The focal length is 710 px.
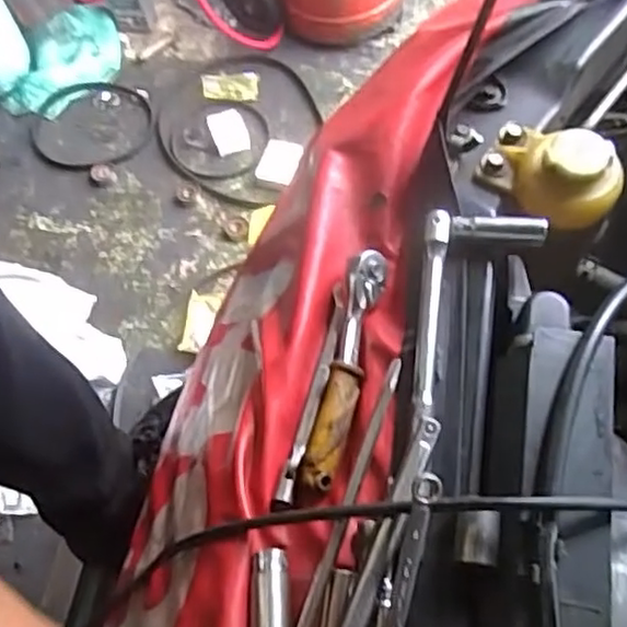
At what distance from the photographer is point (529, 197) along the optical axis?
501 mm

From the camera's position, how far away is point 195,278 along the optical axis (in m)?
1.693

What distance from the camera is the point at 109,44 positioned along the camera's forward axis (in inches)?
76.86

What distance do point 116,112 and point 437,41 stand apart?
149.4cm

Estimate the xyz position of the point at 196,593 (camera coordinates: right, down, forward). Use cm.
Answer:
(-7.3, 17.5, 43.3)

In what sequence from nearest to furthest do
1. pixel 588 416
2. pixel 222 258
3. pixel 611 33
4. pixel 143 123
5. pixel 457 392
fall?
pixel 588 416, pixel 457 392, pixel 611 33, pixel 222 258, pixel 143 123

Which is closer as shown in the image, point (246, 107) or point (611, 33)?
point (611, 33)

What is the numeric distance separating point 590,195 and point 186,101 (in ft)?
5.382

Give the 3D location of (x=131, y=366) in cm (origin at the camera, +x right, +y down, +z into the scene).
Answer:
(-41.0, 12.2, 162.1)

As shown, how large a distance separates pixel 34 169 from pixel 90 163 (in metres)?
0.159

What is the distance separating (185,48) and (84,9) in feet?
0.907

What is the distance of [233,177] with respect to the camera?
1.805m

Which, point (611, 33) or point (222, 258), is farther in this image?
point (222, 258)

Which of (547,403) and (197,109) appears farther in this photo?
(197,109)

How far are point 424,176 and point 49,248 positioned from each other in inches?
57.52

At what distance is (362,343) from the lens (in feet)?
1.621

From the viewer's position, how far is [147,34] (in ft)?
6.601

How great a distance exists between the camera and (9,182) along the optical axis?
73.69 inches

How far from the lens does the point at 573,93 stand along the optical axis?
557 mm

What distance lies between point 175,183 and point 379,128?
1348 mm

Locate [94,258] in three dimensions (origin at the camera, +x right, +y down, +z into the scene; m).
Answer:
(-0.524, -0.128, 1.741)

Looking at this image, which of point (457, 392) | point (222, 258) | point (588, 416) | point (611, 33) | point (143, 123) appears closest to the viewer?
point (588, 416)

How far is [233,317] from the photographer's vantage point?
26.55 inches
